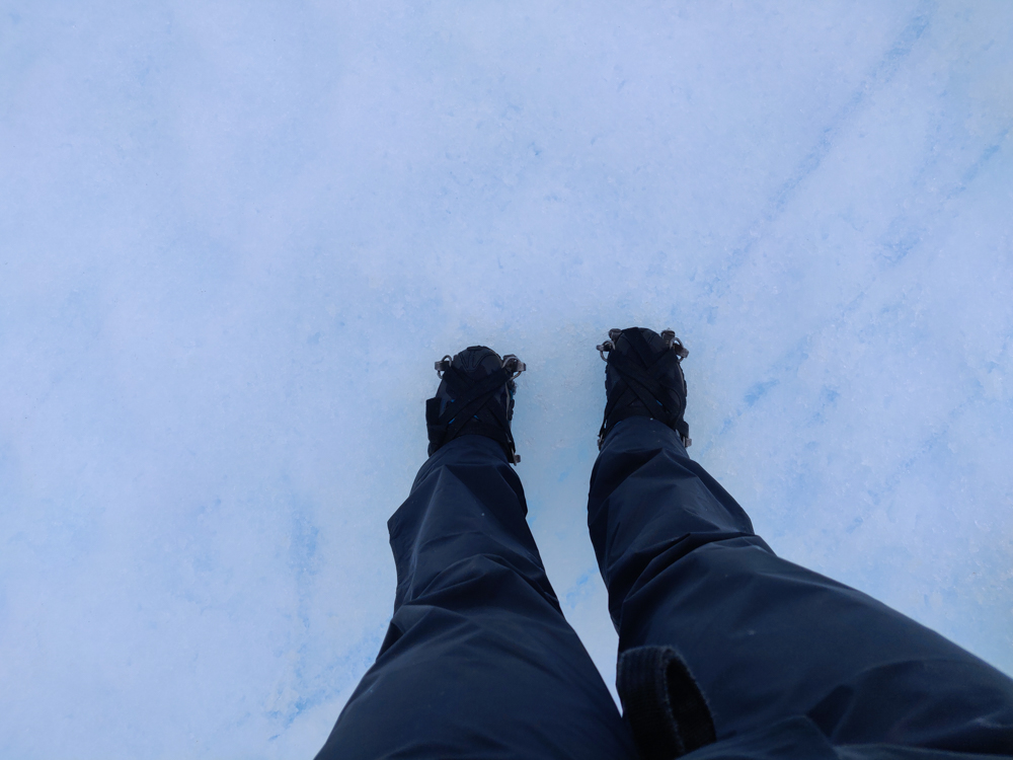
[INFO] width across the black hiking boot at 644,379: 10.5 cm
[INFO] the black hiking boot at 644,379 range from camera: 87.1 cm
